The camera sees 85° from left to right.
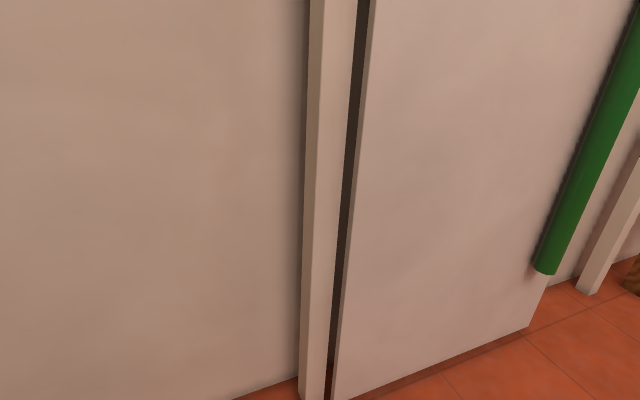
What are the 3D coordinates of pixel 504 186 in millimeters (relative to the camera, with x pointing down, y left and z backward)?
(-28, -386, -733)

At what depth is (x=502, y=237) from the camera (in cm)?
81.5

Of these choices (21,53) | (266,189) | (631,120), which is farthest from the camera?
(631,120)

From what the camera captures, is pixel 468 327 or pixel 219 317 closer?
pixel 219 317

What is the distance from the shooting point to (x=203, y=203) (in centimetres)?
60.7

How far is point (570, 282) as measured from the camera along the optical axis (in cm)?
133.3

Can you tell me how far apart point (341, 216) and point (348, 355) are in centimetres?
31.0

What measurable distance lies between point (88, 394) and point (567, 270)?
1519 mm

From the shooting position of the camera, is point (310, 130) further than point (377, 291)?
No

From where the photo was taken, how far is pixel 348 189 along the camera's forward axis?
722 millimetres

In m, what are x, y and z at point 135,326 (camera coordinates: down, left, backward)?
(0.239, 0.348, -0.661)

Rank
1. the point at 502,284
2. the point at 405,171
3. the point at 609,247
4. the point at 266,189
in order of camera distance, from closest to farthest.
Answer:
the point at 405,171, the point at 266,189, the point at 502,284, the point at 609,247

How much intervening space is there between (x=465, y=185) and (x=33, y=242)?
0.735 meters

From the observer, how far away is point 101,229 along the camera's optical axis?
55.7 centimetres

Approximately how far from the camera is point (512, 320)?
3.387 feet

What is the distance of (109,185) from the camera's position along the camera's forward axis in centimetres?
53.3

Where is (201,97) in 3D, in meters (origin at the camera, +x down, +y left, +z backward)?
(-0.155, 0.179, -0.530)

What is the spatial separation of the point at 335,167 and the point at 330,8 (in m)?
0.230

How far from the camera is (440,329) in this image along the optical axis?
0.886m

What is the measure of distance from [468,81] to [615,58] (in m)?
0.377

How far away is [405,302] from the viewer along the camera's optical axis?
0.773 metres

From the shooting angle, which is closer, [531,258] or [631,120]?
[531,258]

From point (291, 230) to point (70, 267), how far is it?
1.234 ft
